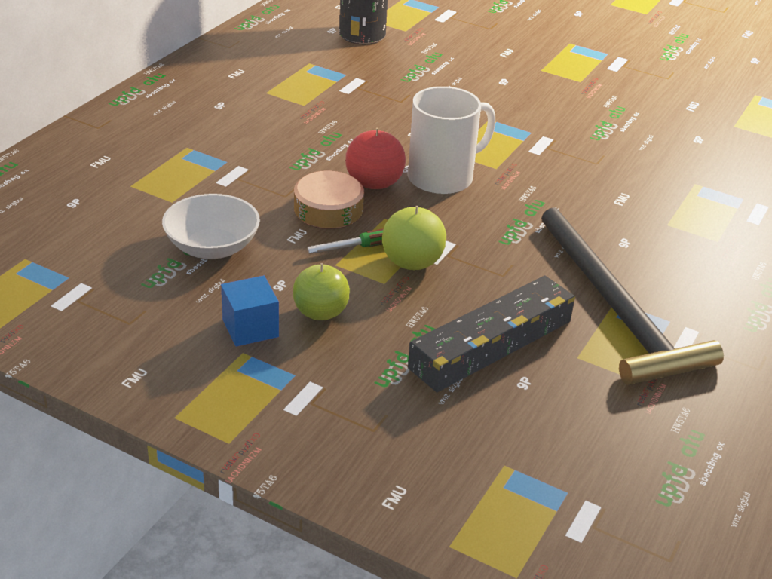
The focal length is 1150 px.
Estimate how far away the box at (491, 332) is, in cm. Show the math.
Real size: about 5.8 cm
Endpoints: (479, 307), (503, 357)
Size in pixels = sqrt((503 - 479)^2 + (357 - 307)^2) = 55 px
Distance = focal length * real size / size in pixels = 1150 * 5.8 / 55 = 121.3 cm
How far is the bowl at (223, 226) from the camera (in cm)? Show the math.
Real size: about 10.9 cm
Endpoints: (163, 226), (258, 226)
Size in pixels = 258 - 163 = 95 px
Distance = focal length * real size / size in pixels = 1150 * 10.9 / 95 = 131.9 cm
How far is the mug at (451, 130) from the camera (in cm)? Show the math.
Real size: about 13.4 cm
Endpoints: (447, 193), (455, 88)
Size in pixels = sqrt((455 - 447)^2 + (193 - 88)^2) = 105 px
Distance = focal length * real size / size in pixels = 1150 * 13.4 / 105 = 146.8 cm
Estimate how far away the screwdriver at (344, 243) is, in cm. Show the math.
Real size: about 8.9 cm
Endpoints: (308, 250), (381, 236)
Size in pixels = sqrt((381 - 308)^2 + (250 - 236)^2) = 74 px
Distance = focal length * real size / size in pixels = 1150 * 8.9 / 74 = 138.3 cm
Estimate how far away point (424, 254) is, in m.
1.292
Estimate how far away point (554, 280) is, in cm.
133.0
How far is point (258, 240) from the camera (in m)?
1.362
